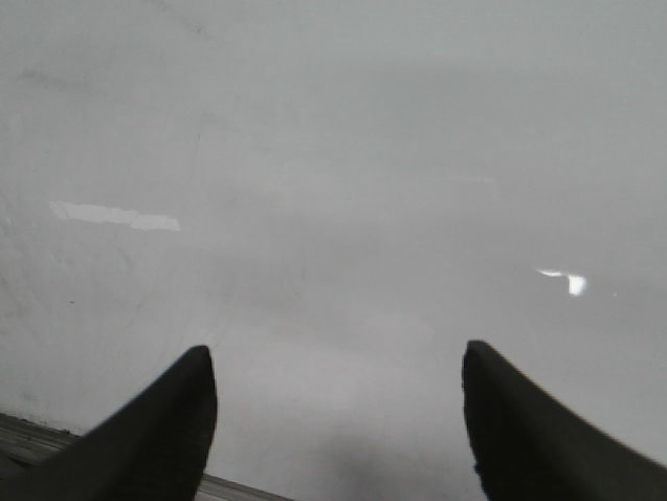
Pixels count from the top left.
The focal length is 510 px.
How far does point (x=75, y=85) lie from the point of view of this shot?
9.9 in.
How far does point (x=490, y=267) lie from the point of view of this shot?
8.8 in.
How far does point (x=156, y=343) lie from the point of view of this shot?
10.0 in.
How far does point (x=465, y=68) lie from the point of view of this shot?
8.6 in.
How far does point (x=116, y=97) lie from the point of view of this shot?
9.8 in.
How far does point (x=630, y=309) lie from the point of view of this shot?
8.5 in.
